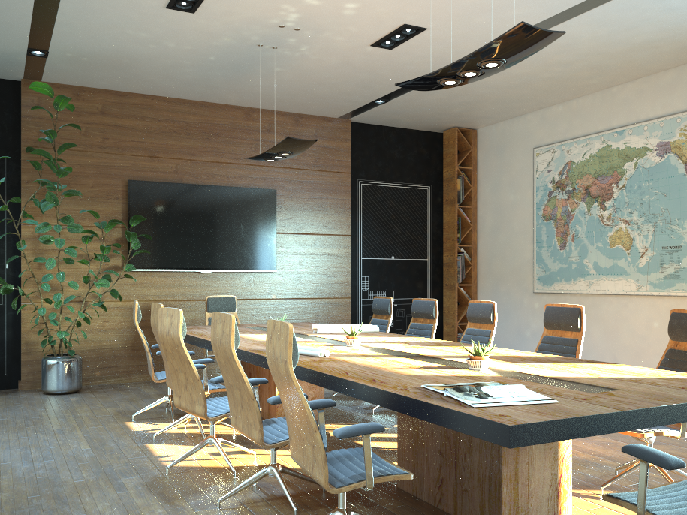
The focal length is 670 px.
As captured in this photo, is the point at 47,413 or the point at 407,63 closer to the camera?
the point at 47,413

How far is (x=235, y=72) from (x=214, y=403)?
14.5 feet

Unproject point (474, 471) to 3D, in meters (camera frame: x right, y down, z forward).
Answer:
(0.70, 1.13, 3.50)

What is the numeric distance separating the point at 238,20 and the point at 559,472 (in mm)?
4801

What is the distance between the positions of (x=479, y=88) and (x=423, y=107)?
110 centimetres

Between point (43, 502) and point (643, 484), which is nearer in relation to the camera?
point (643, 484)

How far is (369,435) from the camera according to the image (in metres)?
2.86

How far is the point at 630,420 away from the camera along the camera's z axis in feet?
8.58

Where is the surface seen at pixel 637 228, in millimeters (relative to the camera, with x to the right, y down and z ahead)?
(3505, -343, 8010)

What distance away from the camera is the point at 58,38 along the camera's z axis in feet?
21.9

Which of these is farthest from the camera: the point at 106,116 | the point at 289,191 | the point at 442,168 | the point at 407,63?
the point at 442,168

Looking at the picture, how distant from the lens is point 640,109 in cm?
803

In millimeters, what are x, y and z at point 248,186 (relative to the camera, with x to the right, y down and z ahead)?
(-1326, -984, 9260)

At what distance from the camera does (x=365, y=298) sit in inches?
401

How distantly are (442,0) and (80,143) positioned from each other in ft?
15.9

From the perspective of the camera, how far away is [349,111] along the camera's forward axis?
9.57 meters

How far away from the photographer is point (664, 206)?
769 cm

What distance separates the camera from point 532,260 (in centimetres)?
955

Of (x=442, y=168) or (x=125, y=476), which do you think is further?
(x=442, y=168)

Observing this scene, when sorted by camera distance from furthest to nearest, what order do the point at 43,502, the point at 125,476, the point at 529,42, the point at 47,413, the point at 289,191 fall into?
the point at 289,191 > the point at 47,413 > the point at 125,476 > the point at 43,502 > the point at 529,42

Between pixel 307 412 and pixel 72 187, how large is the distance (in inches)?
252

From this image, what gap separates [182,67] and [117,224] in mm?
2202

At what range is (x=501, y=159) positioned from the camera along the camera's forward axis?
10.2 metres
